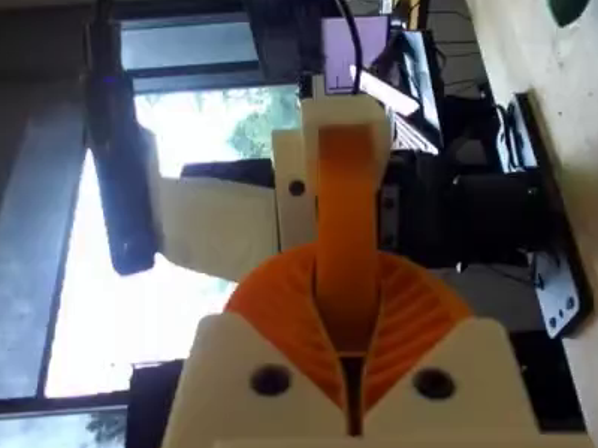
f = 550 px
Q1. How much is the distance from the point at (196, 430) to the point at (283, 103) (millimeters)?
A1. ~2848 millimeters.

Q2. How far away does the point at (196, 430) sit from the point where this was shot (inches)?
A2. ~4.1 inches.

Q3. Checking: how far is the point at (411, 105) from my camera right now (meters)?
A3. ~0.912 meters.

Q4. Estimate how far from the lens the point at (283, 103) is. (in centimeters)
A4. ~287.3 centimeters.

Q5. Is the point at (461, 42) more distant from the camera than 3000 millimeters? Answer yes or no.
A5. No.

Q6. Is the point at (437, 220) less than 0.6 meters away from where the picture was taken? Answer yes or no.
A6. Yes.

